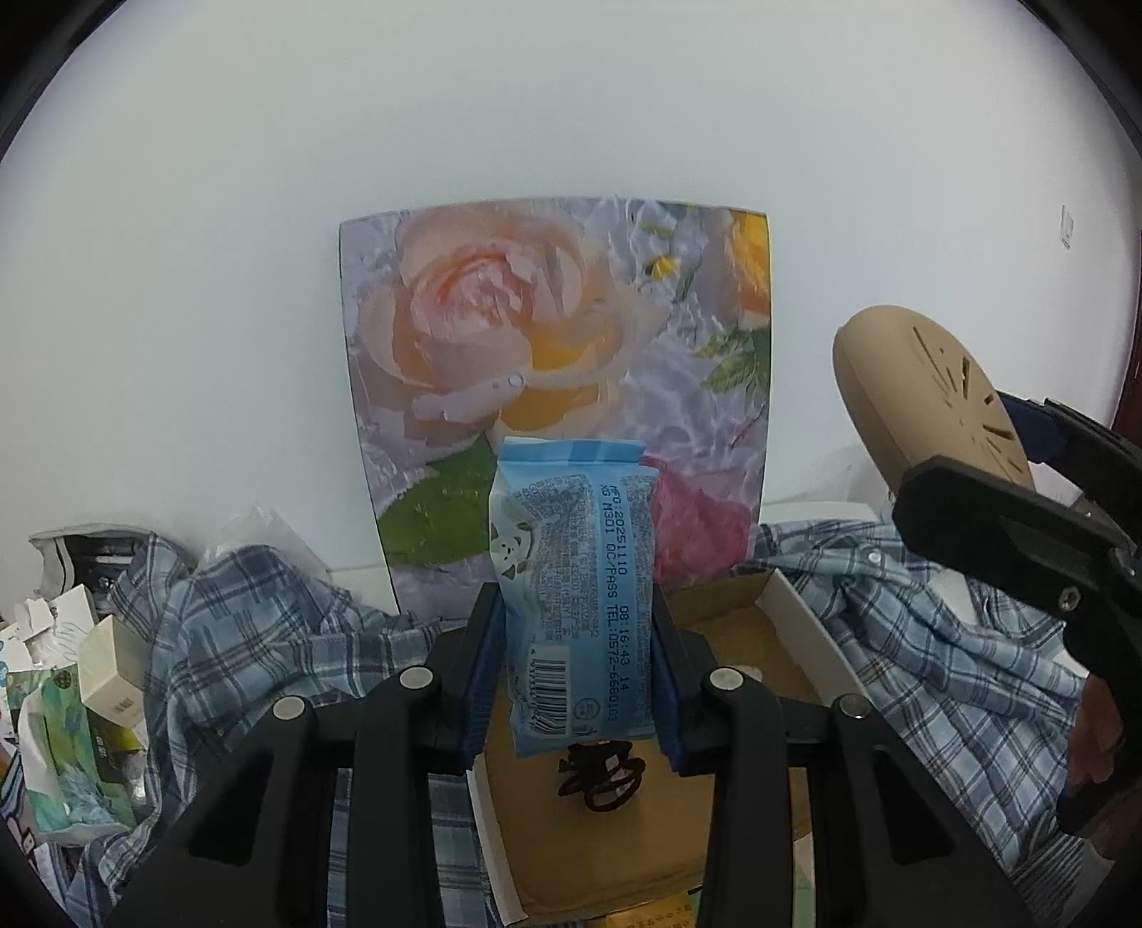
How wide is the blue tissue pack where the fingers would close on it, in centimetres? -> 3.3 cm
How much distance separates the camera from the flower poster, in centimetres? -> 26.4 cm
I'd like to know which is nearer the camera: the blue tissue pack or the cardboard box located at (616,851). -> the blue tissue pack
